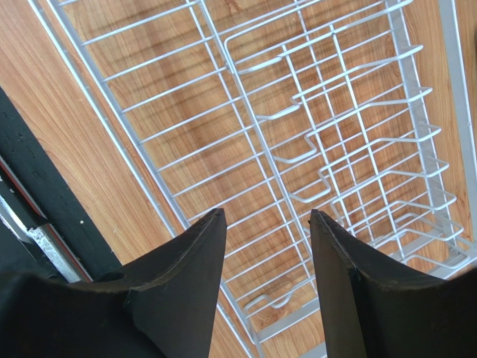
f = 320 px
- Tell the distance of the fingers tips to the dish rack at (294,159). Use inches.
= 5
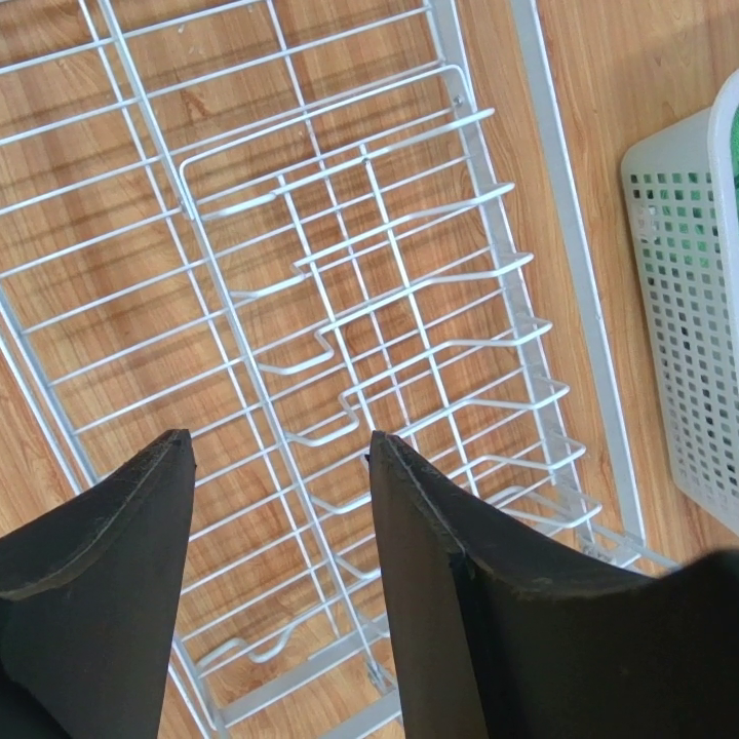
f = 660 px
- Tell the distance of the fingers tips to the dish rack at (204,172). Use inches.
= 10
